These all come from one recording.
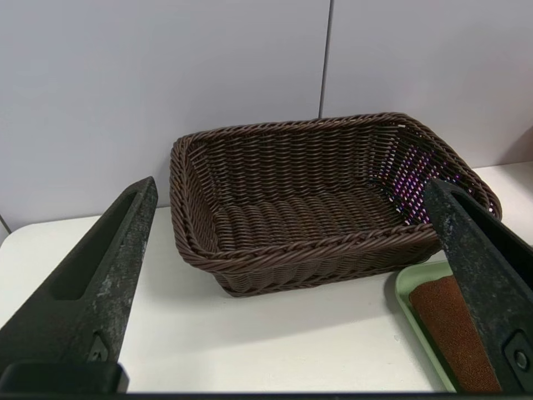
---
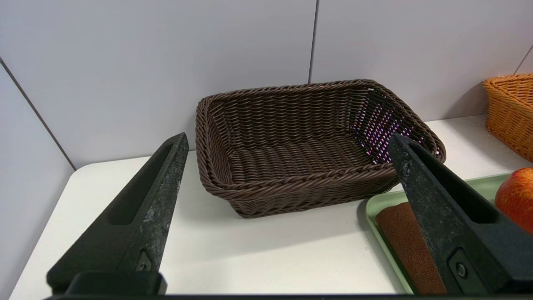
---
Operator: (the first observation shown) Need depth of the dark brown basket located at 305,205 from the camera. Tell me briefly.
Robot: Roughly 46.3 cm from the viewpoint.
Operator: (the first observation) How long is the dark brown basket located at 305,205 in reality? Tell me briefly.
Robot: It's 29.8 cm long.
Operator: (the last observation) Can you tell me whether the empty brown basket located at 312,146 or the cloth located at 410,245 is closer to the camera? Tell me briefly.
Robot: The cloth is in front.
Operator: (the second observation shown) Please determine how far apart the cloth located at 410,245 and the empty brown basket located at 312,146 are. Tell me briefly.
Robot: Close to 22.1 cm.
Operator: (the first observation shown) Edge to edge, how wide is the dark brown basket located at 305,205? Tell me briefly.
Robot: Just about 19.0 cm.
